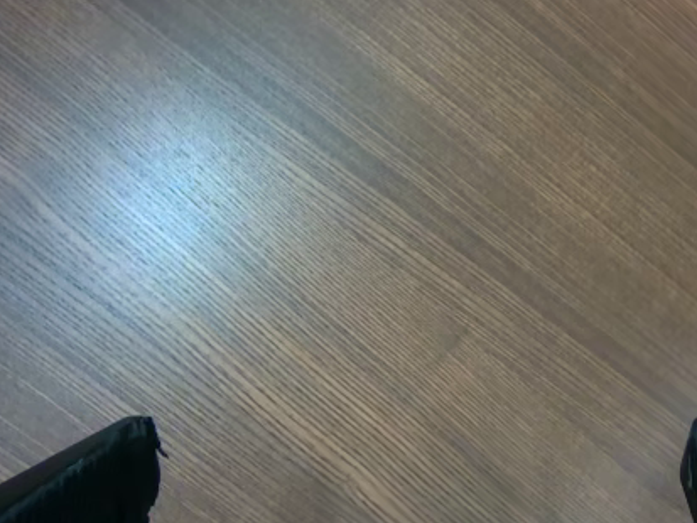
distant one of the spot at pixel column 527, row 154, the spot at pixel column 41, row 512 = spot at pixel column 527, row 154
the spot at pixel column 680, row 124 z-depth (mm) = 318
depth at the spot at pixel column 687, row 339 (mm) = 294
